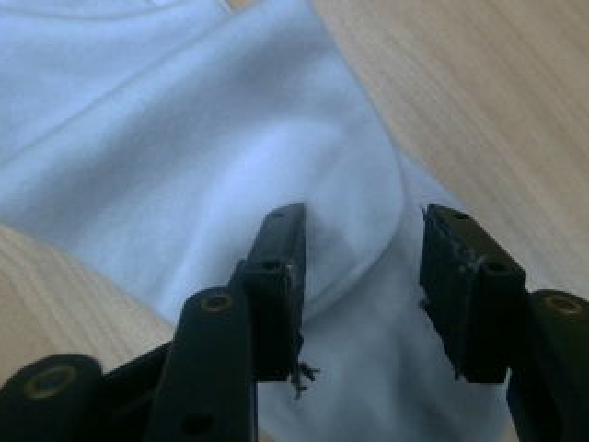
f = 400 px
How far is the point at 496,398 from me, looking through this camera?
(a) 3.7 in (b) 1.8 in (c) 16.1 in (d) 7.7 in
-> a
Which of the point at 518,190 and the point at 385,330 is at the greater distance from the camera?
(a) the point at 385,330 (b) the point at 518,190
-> b
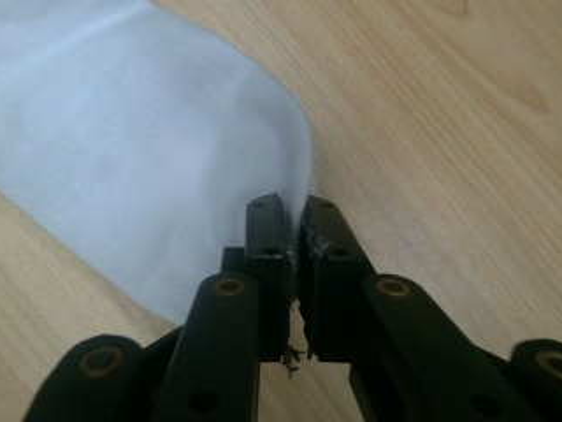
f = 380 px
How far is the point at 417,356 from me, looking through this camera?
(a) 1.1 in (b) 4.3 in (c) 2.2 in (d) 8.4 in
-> c
